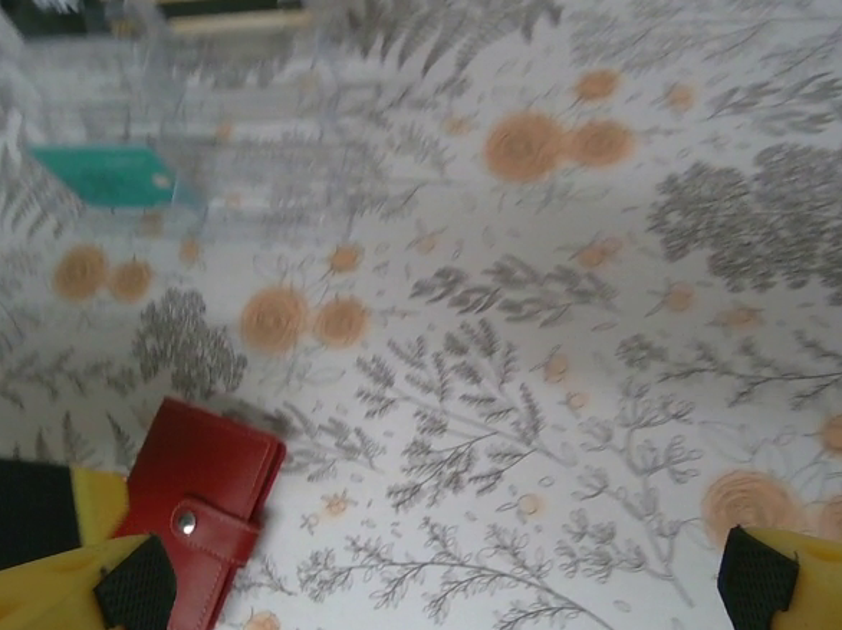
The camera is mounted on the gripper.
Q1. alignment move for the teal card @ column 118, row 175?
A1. Left: 192 millimeters, up: 22 millimeters.

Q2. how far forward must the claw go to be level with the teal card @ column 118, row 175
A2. 276 millimeters.

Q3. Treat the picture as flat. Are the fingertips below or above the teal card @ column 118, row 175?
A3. Below.

